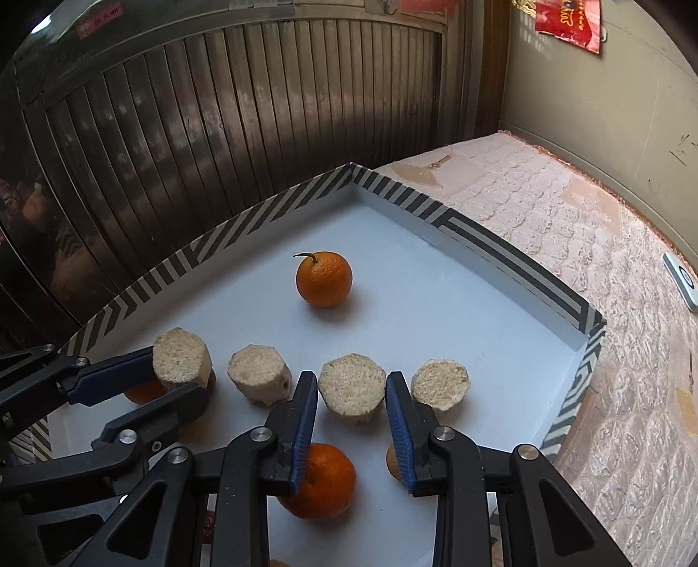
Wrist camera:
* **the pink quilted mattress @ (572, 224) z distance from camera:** 24 centimeters
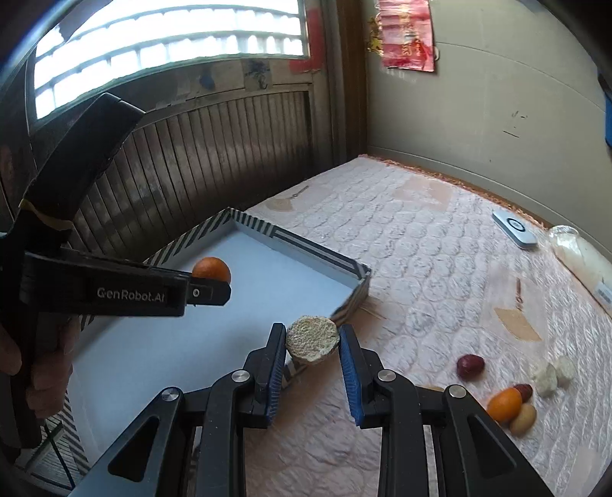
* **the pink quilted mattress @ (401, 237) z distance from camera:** 30 centimeters
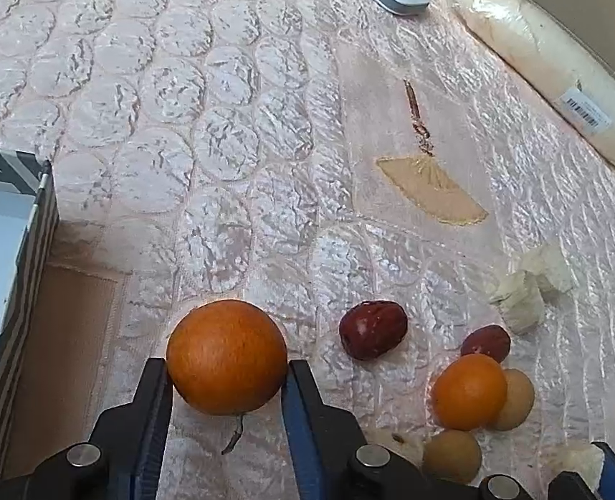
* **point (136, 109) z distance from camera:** 17 centimeters
